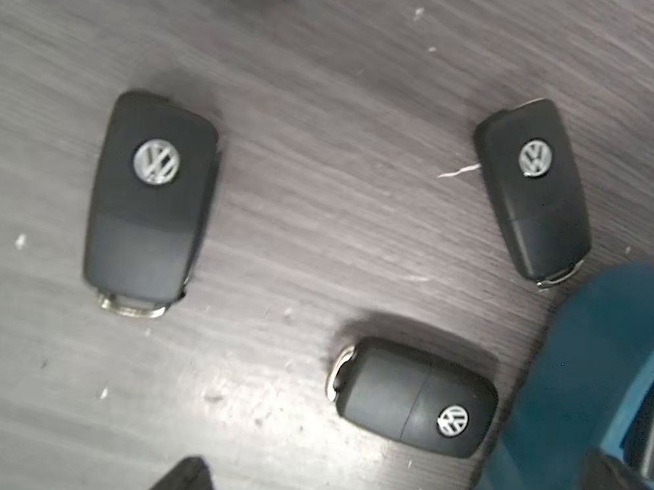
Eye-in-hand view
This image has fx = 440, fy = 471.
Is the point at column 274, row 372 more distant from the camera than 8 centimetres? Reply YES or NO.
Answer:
YES
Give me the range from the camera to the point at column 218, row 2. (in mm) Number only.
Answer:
152
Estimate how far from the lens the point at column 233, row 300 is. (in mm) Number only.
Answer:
173
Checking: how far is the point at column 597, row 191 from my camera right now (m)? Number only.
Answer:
0.173
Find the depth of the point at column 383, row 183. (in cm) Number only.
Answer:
16.7
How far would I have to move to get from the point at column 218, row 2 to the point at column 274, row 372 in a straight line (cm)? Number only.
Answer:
12.8
